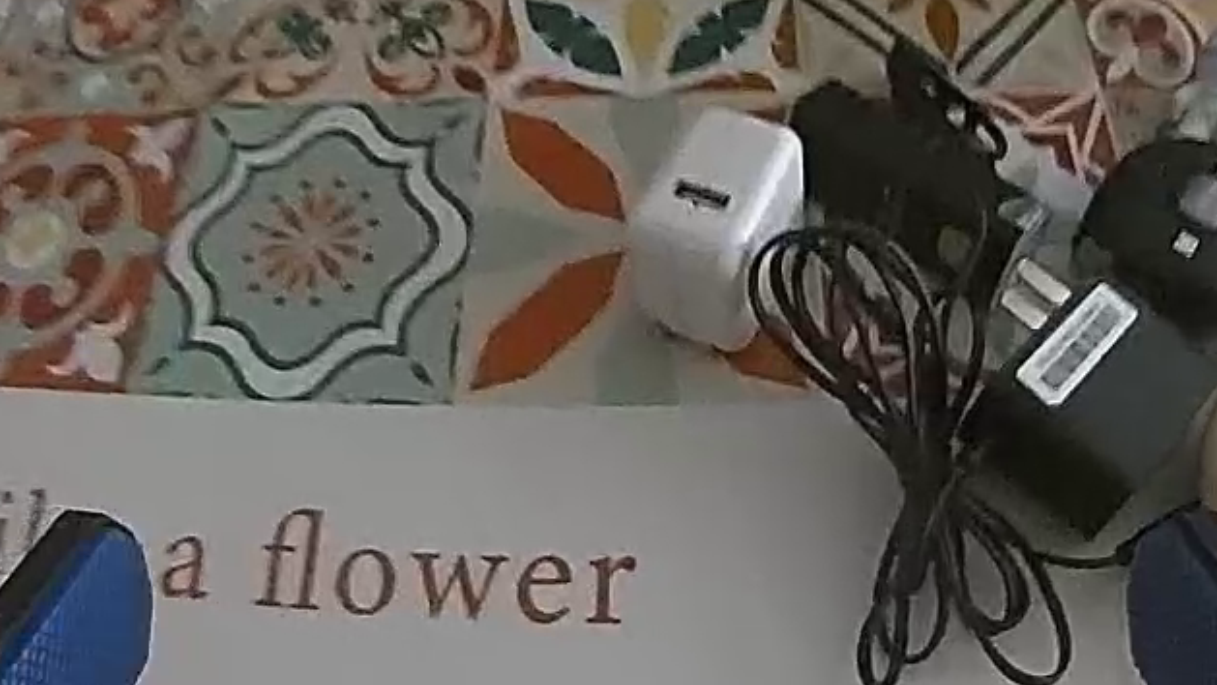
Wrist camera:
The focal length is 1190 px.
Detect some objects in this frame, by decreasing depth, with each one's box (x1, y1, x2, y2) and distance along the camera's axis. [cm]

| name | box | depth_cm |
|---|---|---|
| black power adapter | [789, 43, 1016, 302] | 29.4 |
| white charger | [627, 108, 805, 354] | 27.3 |

